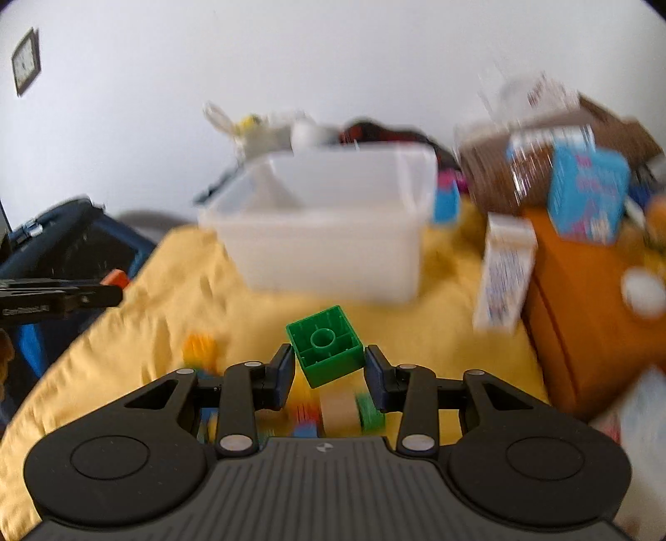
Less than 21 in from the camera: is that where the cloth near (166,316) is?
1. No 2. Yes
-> 2
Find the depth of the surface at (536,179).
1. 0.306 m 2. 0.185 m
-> 1
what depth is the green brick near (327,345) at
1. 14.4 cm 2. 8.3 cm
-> 1
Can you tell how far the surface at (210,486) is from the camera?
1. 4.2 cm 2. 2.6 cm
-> 1
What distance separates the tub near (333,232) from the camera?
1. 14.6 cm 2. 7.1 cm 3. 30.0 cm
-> 3
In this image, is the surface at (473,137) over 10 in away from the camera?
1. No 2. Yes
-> 2
